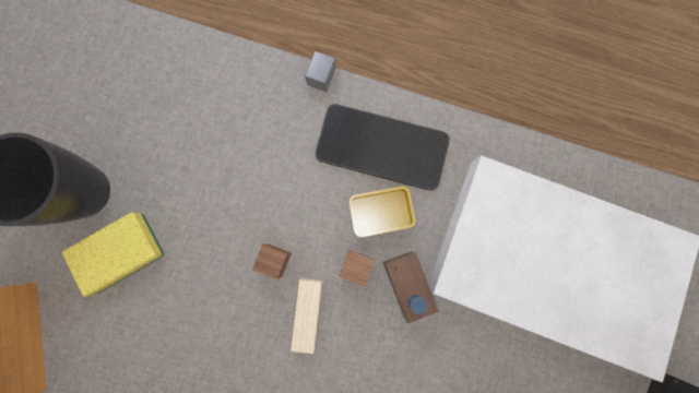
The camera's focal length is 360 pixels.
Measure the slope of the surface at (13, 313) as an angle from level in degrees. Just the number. 90
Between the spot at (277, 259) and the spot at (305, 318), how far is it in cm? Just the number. 7
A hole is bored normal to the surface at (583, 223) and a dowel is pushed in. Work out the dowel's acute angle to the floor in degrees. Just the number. 90
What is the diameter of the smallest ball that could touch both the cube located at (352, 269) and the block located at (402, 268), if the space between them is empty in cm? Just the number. 1
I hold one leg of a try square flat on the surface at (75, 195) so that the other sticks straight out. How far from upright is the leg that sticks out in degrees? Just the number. 85
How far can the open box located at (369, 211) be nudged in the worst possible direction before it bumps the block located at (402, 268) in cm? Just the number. 3
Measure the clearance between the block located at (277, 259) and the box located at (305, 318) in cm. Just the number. 2
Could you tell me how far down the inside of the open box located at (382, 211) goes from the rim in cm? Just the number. 2
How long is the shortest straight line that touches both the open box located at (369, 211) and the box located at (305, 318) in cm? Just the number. 7
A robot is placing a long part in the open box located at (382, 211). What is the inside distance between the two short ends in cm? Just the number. 7
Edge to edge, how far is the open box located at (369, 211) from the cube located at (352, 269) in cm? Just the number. 2
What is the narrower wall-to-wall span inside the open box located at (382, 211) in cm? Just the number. 4
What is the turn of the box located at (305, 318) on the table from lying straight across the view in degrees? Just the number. 84
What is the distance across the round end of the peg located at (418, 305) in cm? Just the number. 2
